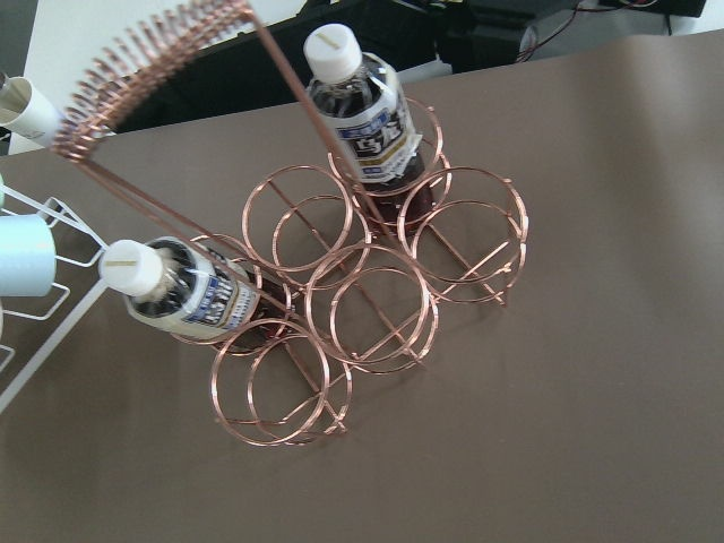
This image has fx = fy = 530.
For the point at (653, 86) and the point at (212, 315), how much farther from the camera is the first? Roughly 0.104 metres.
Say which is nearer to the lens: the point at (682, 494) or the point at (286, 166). The point at (682, 494).
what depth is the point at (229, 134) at Roughly 0.564 metres.
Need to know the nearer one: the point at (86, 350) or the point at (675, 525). The point at (675, 525).
